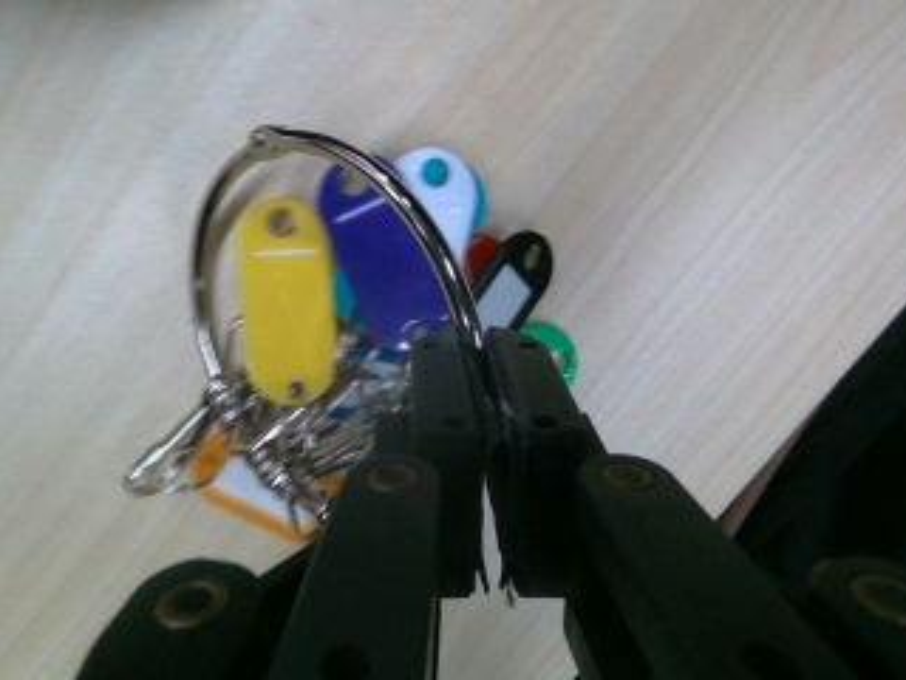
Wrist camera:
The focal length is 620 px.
**How wide does the hand have to open to take the yellow tag near (284,253) in centimeters?**
around 2.1 cm

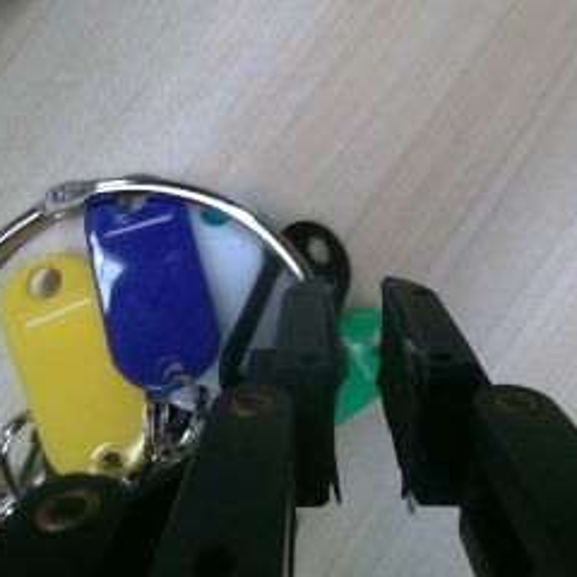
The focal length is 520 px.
**How wide does the hand have to open to take the blue tag near (162,328) in centimeters?**
around 2.1 cm

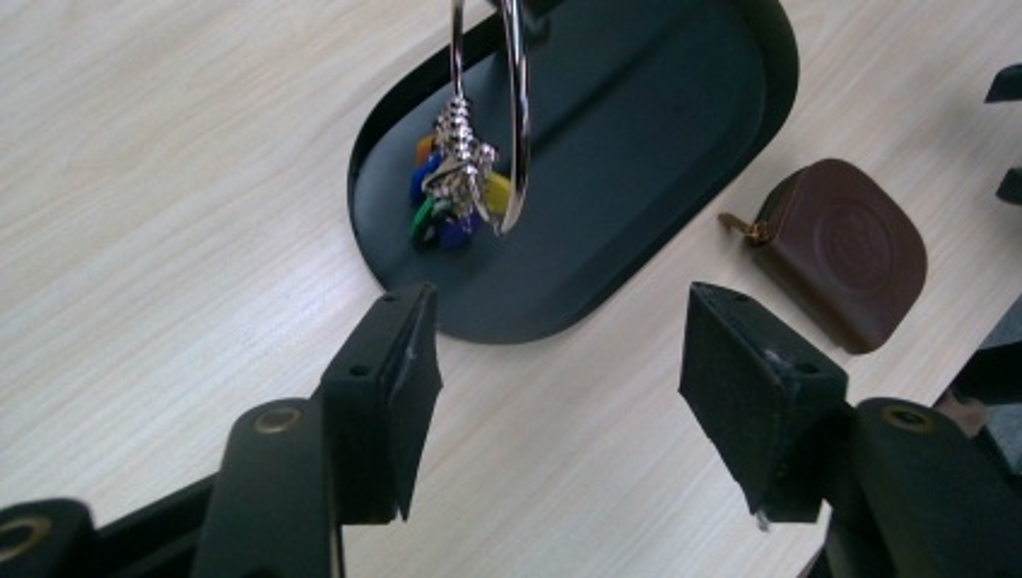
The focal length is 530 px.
**How wide does the hand have to open to take the pouch near (832,234) in centimeters?**
around 10.5 cm

